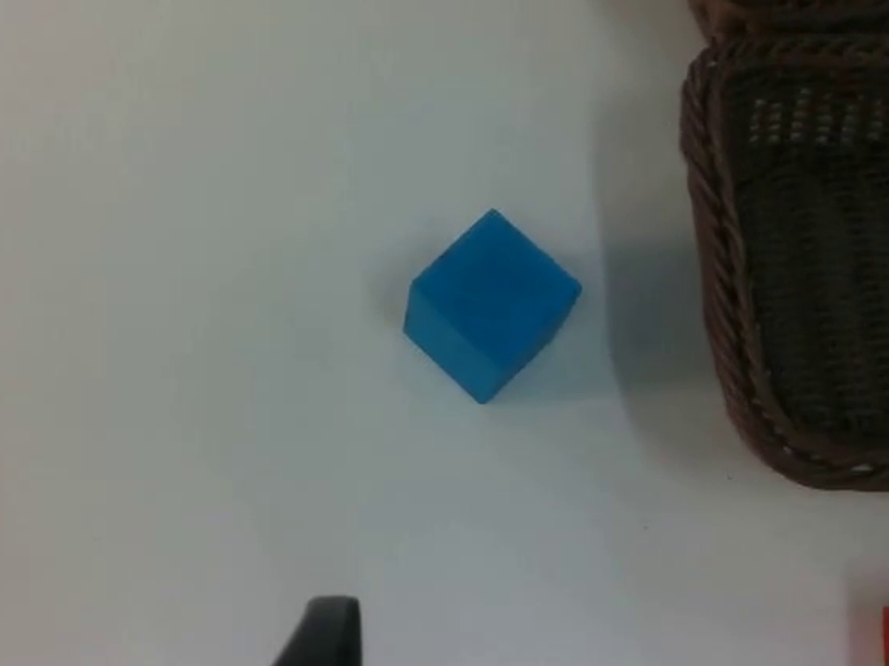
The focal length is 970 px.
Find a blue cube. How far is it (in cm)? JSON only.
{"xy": [495, 299], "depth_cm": 37.6}
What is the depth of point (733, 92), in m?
0.41
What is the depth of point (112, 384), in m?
0.41
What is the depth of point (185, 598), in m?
0.38
